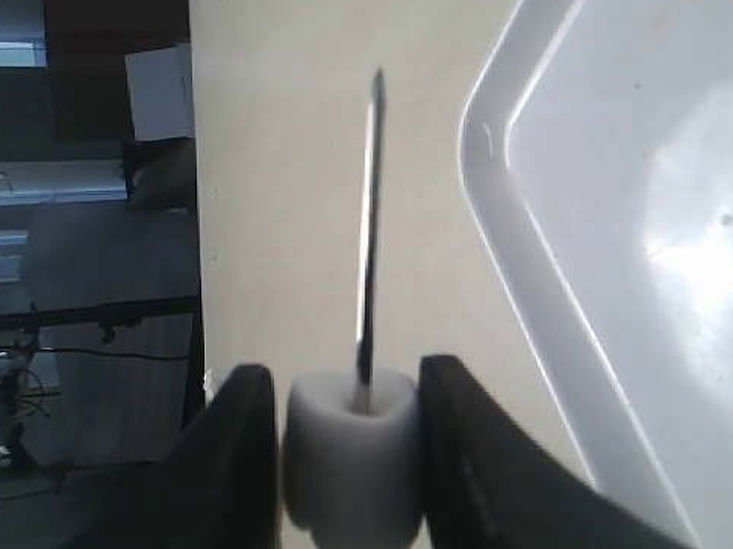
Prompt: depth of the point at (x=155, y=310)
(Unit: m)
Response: 1.585 meters

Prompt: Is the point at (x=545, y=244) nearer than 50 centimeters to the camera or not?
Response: yes

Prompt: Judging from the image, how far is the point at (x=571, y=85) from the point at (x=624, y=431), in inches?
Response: 3.8 inches

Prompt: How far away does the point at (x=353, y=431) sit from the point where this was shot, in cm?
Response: 10.4 centimeters

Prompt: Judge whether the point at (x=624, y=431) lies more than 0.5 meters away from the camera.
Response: no

